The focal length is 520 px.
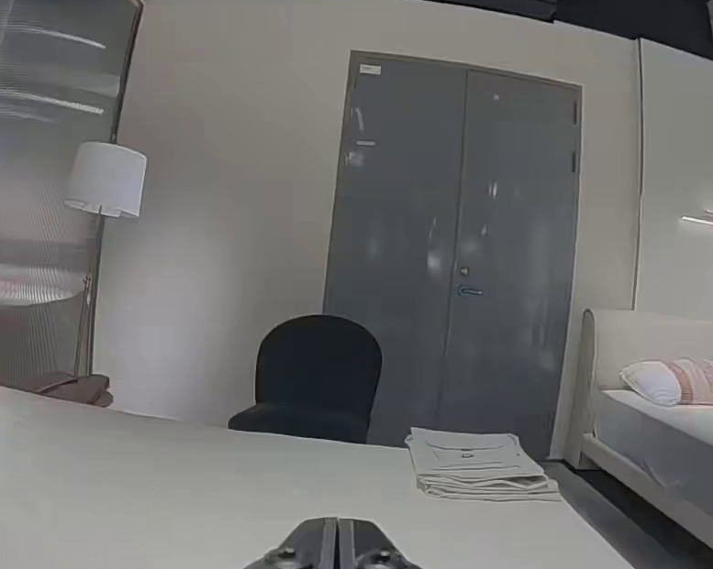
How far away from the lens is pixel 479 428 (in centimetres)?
290.7

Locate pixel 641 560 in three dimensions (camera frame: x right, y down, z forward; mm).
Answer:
(1104, 1054, 1630)

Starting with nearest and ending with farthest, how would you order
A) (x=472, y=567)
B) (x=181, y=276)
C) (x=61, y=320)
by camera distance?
(x=472, y=567) → (x=61, y=320) → (x=181, y=276)

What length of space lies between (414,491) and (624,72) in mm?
3096

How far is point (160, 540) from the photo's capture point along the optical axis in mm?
684

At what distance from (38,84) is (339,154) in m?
1.639

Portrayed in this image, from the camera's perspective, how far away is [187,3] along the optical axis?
9.439 feet

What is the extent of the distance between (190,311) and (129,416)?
156.4cm

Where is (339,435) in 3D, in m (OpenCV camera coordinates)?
(-0.056, 0.515, 1.724)

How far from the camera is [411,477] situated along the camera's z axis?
109.6 centimetres

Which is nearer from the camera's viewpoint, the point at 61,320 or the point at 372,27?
the point at 61,320

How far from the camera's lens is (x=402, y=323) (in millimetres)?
2888

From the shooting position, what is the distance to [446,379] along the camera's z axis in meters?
2.898

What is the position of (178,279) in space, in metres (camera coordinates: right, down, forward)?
(-0.995, -0.034, 2.809)

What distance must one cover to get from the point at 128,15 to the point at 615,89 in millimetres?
3077

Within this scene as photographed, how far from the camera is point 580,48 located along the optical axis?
2929mm

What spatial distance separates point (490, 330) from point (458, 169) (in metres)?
0.941

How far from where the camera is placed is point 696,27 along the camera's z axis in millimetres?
2956

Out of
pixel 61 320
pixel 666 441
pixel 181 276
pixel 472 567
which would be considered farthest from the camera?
pixel 181 276

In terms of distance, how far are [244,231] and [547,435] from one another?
7.020ft

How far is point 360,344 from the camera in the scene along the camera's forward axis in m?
2.015

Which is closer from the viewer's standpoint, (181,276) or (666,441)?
(666,441)

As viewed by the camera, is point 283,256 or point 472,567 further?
point 283,256
